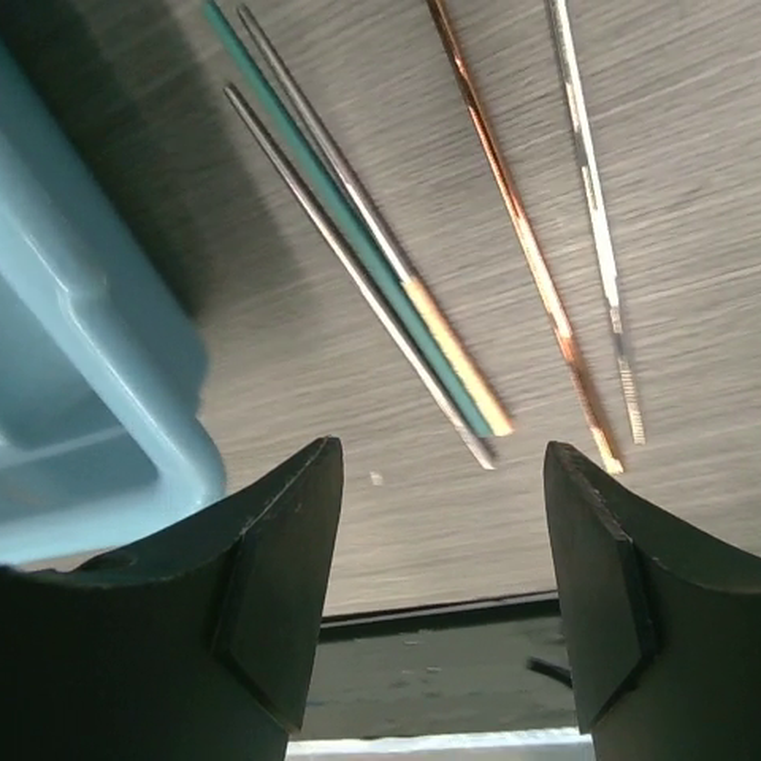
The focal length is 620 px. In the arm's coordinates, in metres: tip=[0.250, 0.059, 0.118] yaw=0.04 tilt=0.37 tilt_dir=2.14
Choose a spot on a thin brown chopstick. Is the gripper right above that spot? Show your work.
Thin brown chopstick: at (587, 395)
Spot straight below the gripper: (497, 284)
Gap right in the picture ≈ 0.040 m
Gap up in the picture ≈ -0.047 m
Picture right, in the arm's axes = (cos(yaw), sin(yaw)) = (cos(0.04), sin(0.04)) = (0.999, 0.040)
Picture up, in the arm's axes = (-sin(yaw), cos(yaw)) = (-0.040, 0.999)
Move = gap right × picture right + gap up × picture up = 0.040 × (0.999, 0.040) + (-0.047) × (-0.040, 0.999) = (0.042, -0.045) m
New position = tip + move = (0.250, 0.059) + (0.042, -0.045) = (0.292, 0.014) m
Length of the move = √(0.042² + (-0.045)²) = 0.062 m
Lined up (within 0.02 m)? 0.062 ≥ 0.02, so no
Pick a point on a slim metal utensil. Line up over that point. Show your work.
Slim metal utensil: at (581, 133)
Spot straight below the gripper: (497, 284)
Gap right in the picture ≈ 0.025 m
Gap up in the picture ≈ 0.057 m
Picture right, in the arm's axes = (cos(yaw), sin(yaw)) = (cos(0.04), sin(0.04)) = (0.999, 0.040)
Picture up, in the arm's axes = (-sin(yaw), cos(yaw)) = (-0.040, 0.999)
Move = gap right × picture right + gap up × picture up = 0.025 × (0.999, 0.040) + 0.057 × (-0.040, 0.999) = (0.023, 0.058) m
New position = tip + move = (0.250, 0.059) + (0.023, 0.058) = (0.273, 0.117) m
Length of the move = √(0.023² + 0.058²) = 0.062 m
Lined up before the move (within 0.02 m)? 0.062 ≥ 0.02, so no
